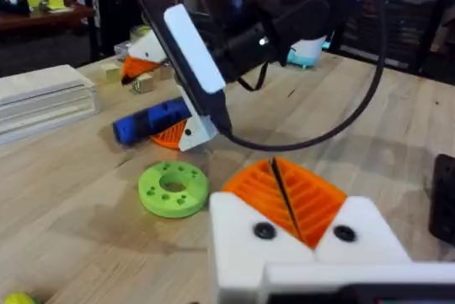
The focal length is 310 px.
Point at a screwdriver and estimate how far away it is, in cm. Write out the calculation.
Location: (152, 120)
Opposite edges: (145, 108), (156, 133)
Apparent span = √((156 − 145)² + (133 − 108)²) = 27 px
True span ≈ 4.3 cm
Depth = focal length × true span ÷ apparent span = 310 × 4.3 ÷ 27 = 49.4 cm
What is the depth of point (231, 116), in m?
0.565
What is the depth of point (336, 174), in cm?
45.7
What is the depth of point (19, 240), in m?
0.328
